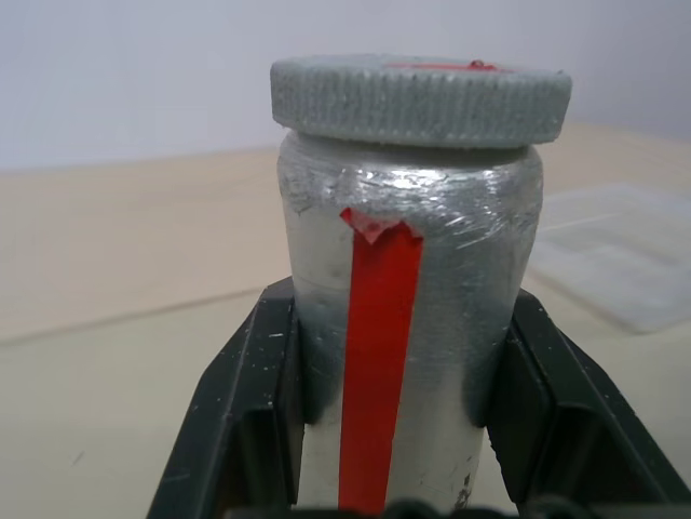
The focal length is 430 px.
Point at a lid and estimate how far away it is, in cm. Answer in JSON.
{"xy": [421, 98], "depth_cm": 5.4}
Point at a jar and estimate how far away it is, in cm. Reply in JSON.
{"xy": [405, 314], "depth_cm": 6.2}
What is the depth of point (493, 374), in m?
0.074
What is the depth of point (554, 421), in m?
0.061
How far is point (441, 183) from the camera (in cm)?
5.8
